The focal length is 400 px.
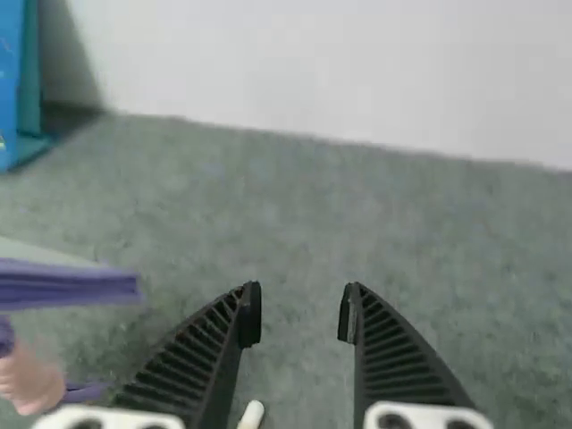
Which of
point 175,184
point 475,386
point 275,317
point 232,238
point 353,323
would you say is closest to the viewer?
point 353,323

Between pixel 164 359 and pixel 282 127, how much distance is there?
17.12 inches

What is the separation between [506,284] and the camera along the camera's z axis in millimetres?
333

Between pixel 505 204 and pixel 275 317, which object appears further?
pixel 505 204

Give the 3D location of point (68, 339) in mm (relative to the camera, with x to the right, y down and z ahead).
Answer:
(-176, 97, 316)

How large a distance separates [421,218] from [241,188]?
7.39 inches

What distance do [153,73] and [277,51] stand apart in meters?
0.168

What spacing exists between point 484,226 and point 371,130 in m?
0.169

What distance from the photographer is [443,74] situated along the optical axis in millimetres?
409

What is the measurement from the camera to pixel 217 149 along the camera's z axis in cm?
48.5

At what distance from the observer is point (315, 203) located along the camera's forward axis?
1.353 feet

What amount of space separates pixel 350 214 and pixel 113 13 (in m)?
0.349

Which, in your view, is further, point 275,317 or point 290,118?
point 290,118

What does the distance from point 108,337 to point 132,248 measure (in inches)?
3.54

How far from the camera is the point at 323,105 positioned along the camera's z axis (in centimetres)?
46.8

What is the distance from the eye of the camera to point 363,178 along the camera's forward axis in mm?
436

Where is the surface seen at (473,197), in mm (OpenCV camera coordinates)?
(180, -17, 408)

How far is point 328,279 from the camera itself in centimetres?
34.4

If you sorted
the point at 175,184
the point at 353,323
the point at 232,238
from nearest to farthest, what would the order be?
the point at 353,323 < the point at 232,238 < the point at 175,184

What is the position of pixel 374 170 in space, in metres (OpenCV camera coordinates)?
(0.088, -0.050, 0.446)

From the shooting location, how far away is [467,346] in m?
0.297

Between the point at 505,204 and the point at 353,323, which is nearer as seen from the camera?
the point at 353,323

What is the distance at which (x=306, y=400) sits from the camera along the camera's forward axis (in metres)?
0.276
